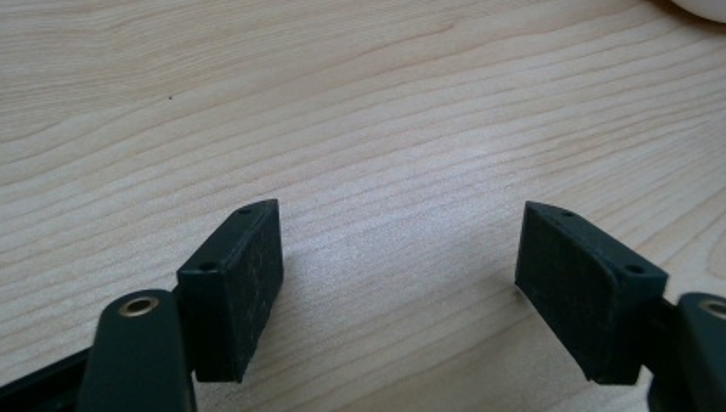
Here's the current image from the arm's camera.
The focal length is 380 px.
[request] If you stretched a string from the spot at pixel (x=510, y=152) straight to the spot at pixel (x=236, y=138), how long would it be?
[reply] ~9.5 cm
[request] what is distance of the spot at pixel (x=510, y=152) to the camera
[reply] ~13.1 cm
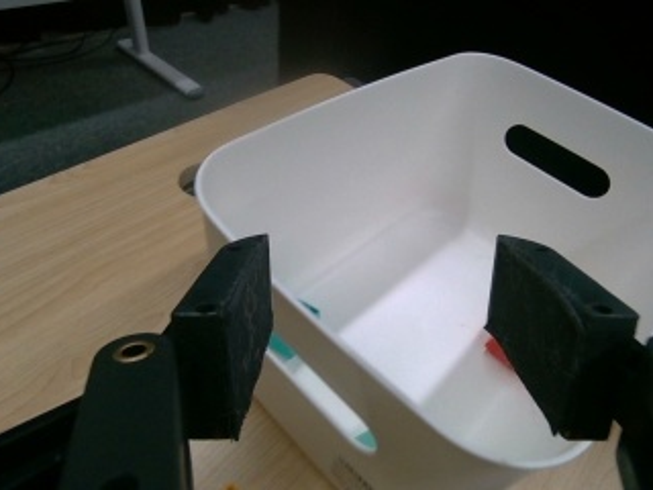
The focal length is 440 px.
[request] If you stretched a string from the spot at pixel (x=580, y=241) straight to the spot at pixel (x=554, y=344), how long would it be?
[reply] ~29.6 cm
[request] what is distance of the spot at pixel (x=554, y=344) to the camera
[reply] ~7.6 cm
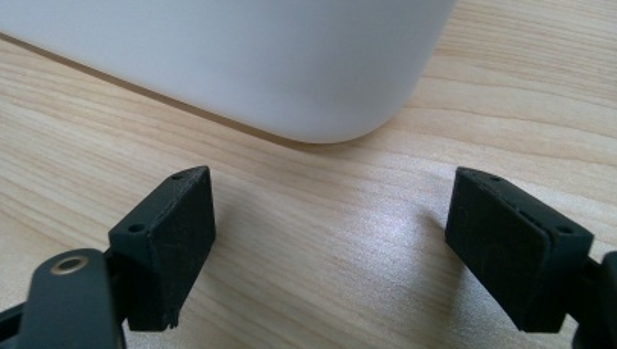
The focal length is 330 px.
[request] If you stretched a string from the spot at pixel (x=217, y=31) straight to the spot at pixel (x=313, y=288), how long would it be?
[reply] ~7.4 cm
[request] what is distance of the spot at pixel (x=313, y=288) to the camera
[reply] ~9.6 cm
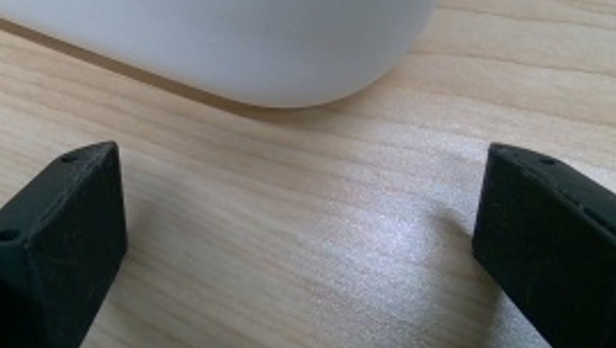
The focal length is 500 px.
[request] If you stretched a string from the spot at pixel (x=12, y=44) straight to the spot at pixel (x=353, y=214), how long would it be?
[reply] ~9.6 cm
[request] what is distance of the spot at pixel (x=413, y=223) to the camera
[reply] ~11.0 cm
